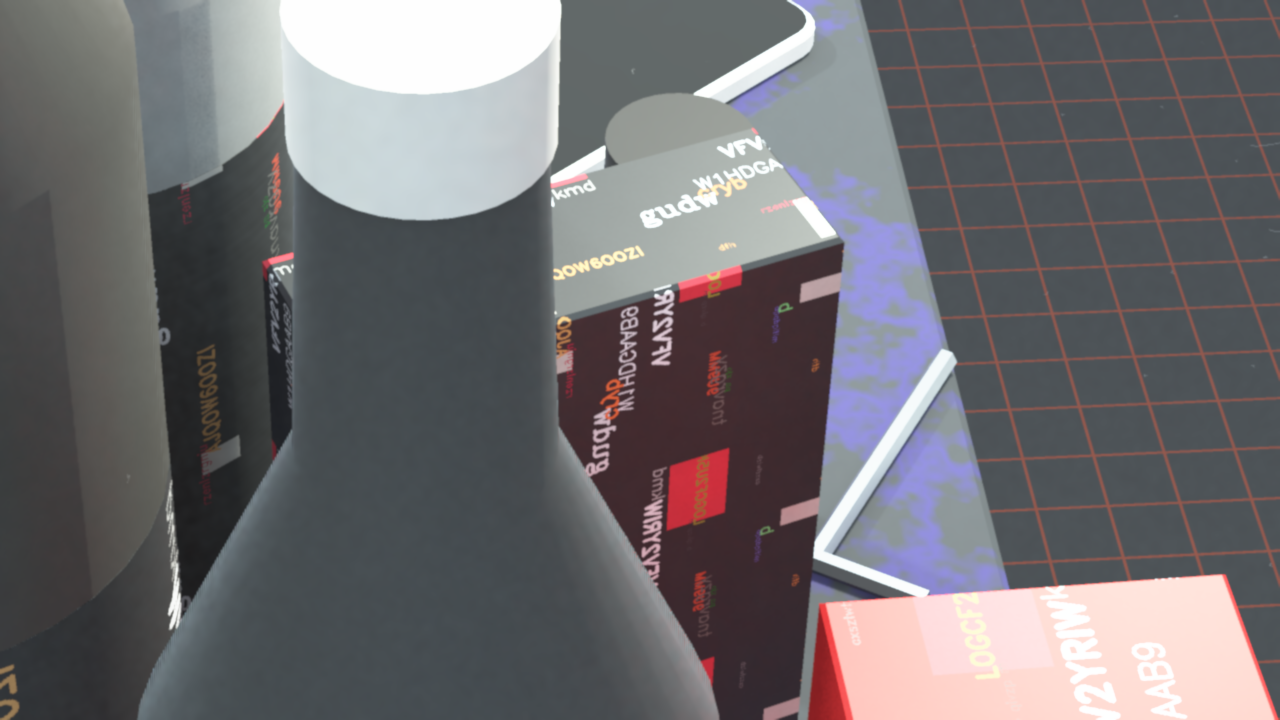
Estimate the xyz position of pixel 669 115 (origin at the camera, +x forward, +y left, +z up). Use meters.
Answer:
(0.662, -0.006, 0.049)

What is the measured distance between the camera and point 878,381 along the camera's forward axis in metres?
0.765

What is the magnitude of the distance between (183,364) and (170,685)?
0.183 metres

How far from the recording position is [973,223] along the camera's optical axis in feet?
6.561

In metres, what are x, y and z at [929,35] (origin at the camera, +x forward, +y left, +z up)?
(2.140, -0.186, 0.208)

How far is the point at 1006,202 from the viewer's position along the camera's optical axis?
79.36 inches

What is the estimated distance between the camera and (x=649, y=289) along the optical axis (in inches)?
21.38

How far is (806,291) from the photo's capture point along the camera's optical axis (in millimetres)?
559

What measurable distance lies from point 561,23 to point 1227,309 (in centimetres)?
115.8

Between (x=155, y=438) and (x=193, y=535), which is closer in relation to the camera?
(x=155, y=438)

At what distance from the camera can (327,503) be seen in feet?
1.281

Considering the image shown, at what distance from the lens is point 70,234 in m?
0.449

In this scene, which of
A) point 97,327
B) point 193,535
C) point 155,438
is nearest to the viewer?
point 97,327

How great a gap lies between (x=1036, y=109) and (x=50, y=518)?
1.655 m

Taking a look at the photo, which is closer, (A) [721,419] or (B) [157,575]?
(B) [157,575]

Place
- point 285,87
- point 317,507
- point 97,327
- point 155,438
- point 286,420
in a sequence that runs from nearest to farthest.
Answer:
point 285,87 < point 317,507 < point 97,327 < point 155,438 < point 286,420

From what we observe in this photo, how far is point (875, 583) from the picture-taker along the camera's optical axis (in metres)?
0.711

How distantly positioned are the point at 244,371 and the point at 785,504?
103 millimetres

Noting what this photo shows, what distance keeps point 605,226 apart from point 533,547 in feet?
0.547

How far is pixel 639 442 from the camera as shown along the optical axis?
564mm

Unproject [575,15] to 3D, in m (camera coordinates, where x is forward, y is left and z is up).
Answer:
(0.853, 0.016, 0.088)

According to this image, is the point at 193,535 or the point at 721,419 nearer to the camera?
the point at 721,419

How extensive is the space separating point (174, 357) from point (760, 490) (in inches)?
4.23
